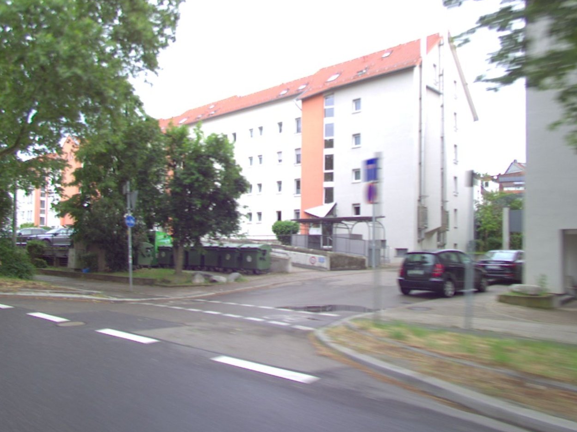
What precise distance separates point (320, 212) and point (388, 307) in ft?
78.6

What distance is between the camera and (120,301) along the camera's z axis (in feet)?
45.3

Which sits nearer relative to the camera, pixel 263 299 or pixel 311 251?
pixel 263 299

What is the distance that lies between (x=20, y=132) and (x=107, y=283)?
787cm

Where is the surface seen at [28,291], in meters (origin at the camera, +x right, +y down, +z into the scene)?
(-7.94, 2.23, 13.76)

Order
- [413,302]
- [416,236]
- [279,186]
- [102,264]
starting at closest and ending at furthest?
[413,302] < [102,264] < [416,236] < [279,186]

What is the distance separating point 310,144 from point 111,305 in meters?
27.6

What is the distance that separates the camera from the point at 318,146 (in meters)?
38.0

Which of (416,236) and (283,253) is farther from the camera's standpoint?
(416,236)

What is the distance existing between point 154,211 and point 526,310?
1423 centimetres

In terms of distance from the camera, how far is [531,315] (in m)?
11.8

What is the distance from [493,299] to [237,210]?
424 inches

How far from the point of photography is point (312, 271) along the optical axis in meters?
24.7

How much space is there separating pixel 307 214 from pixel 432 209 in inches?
376

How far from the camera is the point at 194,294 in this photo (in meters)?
16.2

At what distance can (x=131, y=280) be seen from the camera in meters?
19.7

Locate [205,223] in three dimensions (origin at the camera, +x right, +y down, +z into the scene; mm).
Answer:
(-3458, 323, 19033)

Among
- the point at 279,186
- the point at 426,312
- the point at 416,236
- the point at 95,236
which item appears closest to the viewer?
the point at 426,312

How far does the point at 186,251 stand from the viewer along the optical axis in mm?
20756

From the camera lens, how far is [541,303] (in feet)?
41.9

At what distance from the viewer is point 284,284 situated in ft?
62.6

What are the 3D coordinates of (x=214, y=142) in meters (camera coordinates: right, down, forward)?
(-2.98, -2.91, 18.67)

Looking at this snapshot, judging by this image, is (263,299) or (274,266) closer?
(263,299)
